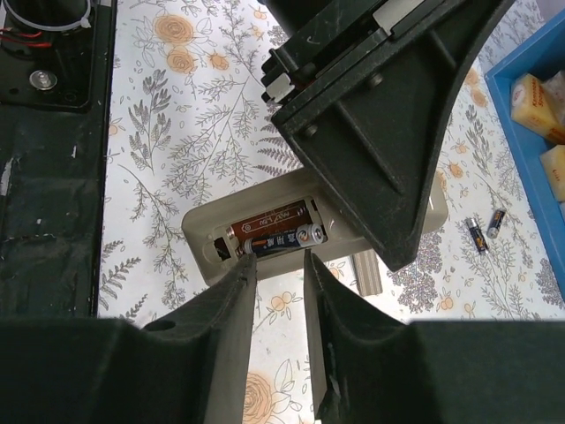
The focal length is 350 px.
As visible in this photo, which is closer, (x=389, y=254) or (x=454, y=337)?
(x=454, y=337)

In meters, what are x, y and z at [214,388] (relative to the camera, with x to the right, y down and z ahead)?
(-0.012, 0.031, 0.061)

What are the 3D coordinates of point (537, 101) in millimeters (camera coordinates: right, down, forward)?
(340, -153, 458)

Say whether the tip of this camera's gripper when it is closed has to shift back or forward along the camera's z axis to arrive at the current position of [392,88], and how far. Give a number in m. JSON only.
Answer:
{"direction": "back", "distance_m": 0.020}

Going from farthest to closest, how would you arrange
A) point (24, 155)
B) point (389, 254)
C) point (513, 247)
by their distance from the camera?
point (513, 247) → point (24, 155) → point (389, 254)

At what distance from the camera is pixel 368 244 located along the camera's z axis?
16.5 centimetres

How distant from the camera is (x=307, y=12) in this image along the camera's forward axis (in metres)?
0.131

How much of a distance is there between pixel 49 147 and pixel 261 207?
0.719ft

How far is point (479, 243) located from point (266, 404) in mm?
286

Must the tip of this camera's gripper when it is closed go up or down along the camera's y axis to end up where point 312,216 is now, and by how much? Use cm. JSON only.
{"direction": "up", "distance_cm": 1.9}

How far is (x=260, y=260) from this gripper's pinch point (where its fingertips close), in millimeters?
29

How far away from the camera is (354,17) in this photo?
114mm

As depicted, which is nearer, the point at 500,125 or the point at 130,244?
the point at 130,244

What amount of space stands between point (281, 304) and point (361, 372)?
25.2cm

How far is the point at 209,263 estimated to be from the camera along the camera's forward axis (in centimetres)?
18.4

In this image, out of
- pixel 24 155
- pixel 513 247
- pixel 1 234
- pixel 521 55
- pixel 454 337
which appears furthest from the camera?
pixel 521 55

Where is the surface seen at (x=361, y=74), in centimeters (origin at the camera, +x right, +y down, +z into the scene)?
(2.7, -4.8, 11.8)

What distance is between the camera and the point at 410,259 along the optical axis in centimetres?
15.1

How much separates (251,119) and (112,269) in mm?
190

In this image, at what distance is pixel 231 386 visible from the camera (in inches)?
3.09

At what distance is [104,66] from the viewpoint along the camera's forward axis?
1.054 ft

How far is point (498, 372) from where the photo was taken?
3.1cm

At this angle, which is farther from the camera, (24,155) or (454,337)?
(24,155)

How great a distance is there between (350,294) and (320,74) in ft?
0.255

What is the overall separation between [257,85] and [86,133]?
0.172m

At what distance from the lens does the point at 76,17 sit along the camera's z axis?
1.002ft

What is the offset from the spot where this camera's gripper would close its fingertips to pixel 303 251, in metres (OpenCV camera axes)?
(0.011, -0.002, 0.021)
